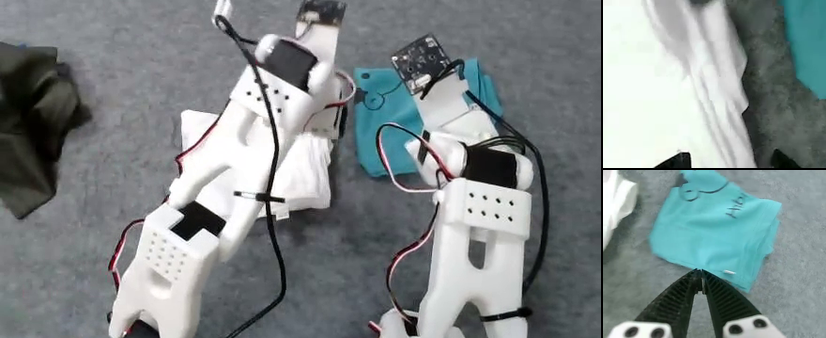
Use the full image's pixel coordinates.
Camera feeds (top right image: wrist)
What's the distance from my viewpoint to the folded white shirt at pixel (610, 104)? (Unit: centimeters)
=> Depth: 21.7 cm.
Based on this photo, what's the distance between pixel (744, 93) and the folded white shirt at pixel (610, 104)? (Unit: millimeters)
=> Roughly 90 mm in a straight line.
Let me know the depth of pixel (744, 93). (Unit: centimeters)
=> About 22.7 cm from the camera.
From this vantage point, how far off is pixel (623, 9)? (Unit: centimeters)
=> 20.7 cm, roughly.
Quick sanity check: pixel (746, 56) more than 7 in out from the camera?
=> Yes
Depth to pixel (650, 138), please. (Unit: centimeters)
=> The depth is 21.9 cm.
